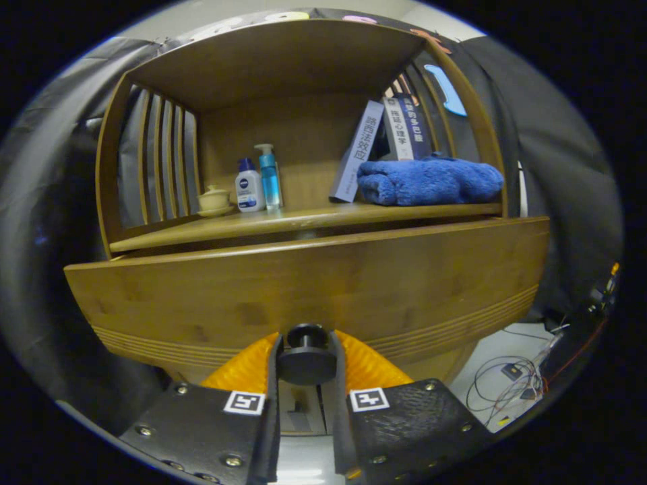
Which is nearest the camera out of the countertop @ (302, 219) and the wooden drawer @ (302, 290)? the wooden drawer
the depth at the knob @ (306, 358)? Give it in millimeters. 109 mm
For my depth test, please say which of point (329, 184) and point (317, 299) is the farther object. point (329, 184)
Distance of point (318, 101) from the lens? Give it in millimeters. 499 mm
Tell me the distance from the camera to point (341, 298). Give it in millimeters. 146 mm
i need the depth for point (254, 368)
Give it in millimeters. 91 mm
Tell me the distance from the camera to point (222, 115). Give it in millimeters. 475 mm
